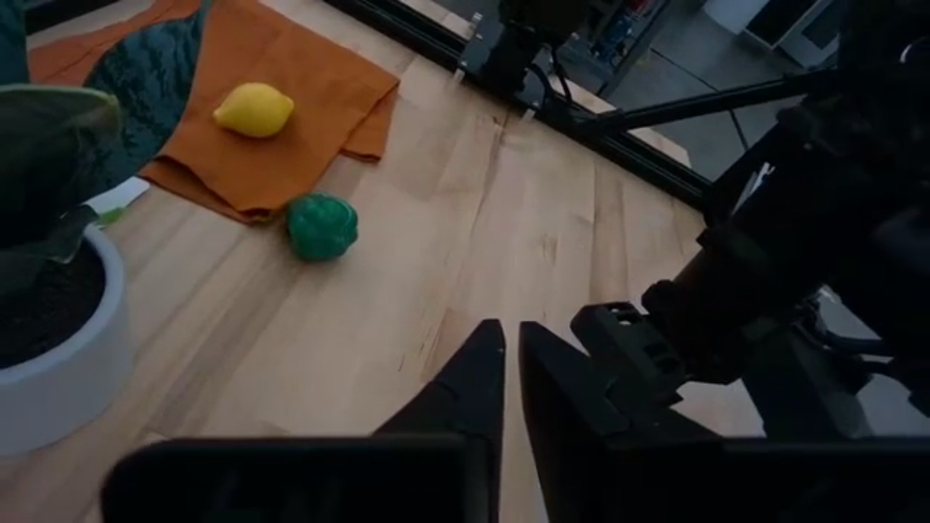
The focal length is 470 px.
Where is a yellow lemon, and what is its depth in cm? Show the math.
Pixel: (256, 108)
Opposite edges: (245, 136), (262, 84)
Span in the image = sqrt((262 - 245)**2 + (136 - 84)**2) = 55 px
Actual span ~ 4.5 cm
Distance = focal length * actual span / span in the image = 470 * 4.5 / 55 = 38.5 cm
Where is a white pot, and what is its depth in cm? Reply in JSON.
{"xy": [42, 334], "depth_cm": 18.9}
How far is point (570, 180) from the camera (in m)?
0.588
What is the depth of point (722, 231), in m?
0.248
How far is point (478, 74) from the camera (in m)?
0.615
